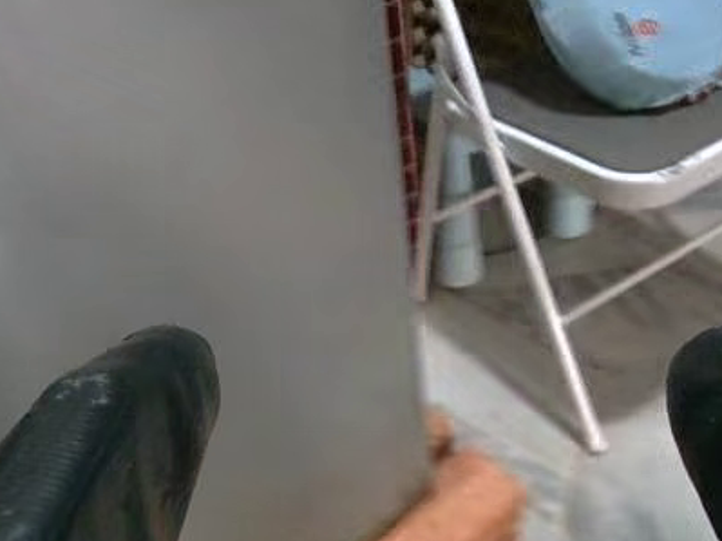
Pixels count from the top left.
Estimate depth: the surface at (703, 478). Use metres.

0.087

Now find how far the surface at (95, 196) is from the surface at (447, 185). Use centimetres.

79.5

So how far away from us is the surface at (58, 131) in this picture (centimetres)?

36.7

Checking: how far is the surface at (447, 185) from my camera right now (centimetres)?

113.5

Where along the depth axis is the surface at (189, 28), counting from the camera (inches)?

15.3

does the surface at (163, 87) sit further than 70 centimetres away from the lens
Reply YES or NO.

NO

